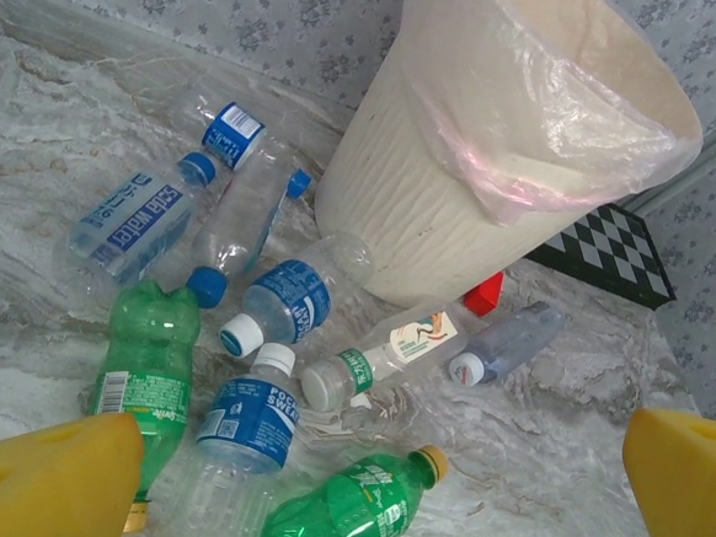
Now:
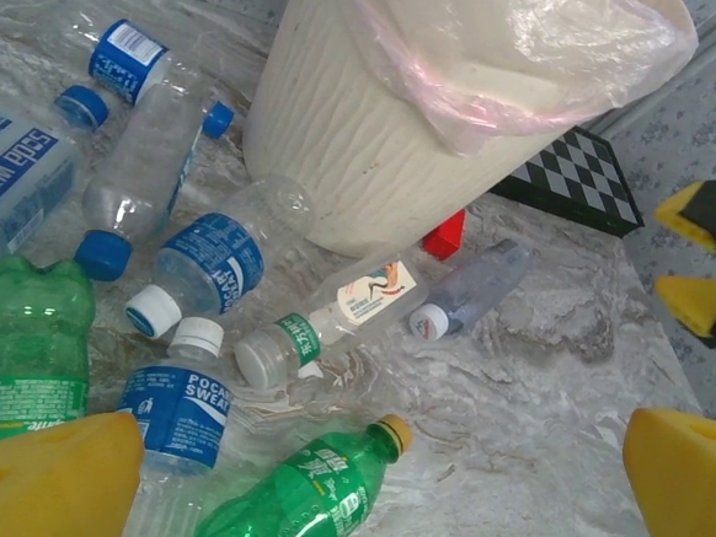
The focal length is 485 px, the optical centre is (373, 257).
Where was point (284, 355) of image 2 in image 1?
[343, 382]
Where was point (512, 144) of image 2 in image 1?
[545, 218]
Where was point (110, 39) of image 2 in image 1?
[223, 118]
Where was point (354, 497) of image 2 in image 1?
[397, 508]
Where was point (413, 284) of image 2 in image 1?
[455, 332]
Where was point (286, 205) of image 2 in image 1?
[350, 258]
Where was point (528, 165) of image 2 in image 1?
[563, 236]
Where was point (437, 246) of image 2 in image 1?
[476, 303]
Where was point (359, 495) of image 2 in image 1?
[401, 507]
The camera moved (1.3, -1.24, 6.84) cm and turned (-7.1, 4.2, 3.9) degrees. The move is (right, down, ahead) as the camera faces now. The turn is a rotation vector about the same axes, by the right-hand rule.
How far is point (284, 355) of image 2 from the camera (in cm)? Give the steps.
Match in image 1: (343, 382)
Lens distortion: small
With the camera's turn undone = (343, 382) rotated by (7.1, -4.2, -3.9) degrees = (315, 323)
Disparity in y = 323 - 355 = -32 px
Pixels from centre = 323 - 257 = 66 px
Depth = (focal length * move down - pixels from centre * move ahead) / disparity = (485 * (-1.24) - 66 * 6.84) / (-32) = (-601.4 - 451.44) / (-32) = -1052.84 / (-32) = 32.9 cm
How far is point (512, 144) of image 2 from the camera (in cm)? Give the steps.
Match in image 1: (545, 218)
Lens distortion: small
With the camera's turn undone = (545, 218) rotated by (7.1, -4.2, -3.9) degrees = (504, 148)
Disparity in x = 504 - 512 = -8 px, too small to triangulate
Depth by eye ≈ 32.9 cm
